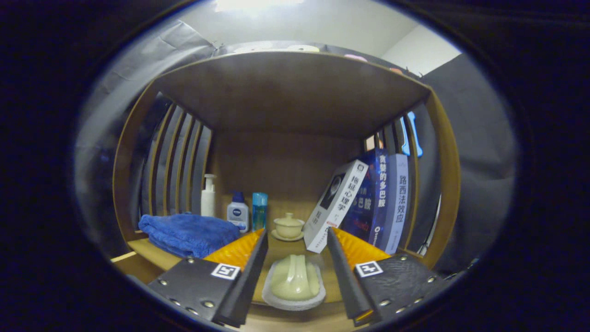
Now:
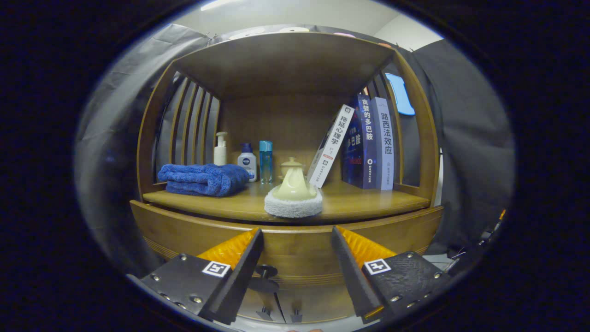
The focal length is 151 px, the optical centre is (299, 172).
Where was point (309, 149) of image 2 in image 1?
[308, 200]
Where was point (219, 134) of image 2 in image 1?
[208, 177]
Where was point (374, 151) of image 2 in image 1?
[384, 217]
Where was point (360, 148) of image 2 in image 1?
[368, 214]
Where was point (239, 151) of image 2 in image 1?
[230, 196]
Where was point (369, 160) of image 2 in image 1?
[377, 228]
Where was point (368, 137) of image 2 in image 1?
[381, 204]
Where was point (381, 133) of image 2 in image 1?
[396, 200]
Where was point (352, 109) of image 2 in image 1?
[366, 167]
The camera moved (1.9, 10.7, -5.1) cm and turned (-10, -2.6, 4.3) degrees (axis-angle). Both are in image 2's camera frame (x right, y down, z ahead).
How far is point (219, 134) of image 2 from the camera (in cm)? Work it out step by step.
Same point in image 1: (208, 177)
Lens distortion: too large to triangulate
Depth by eye ≈ 43.7 cm
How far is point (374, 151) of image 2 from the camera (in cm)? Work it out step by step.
Same point in image 1: (384, 217)
Lens distortion: too large to triangulate
Depth by eye ≈ 32.4 cm
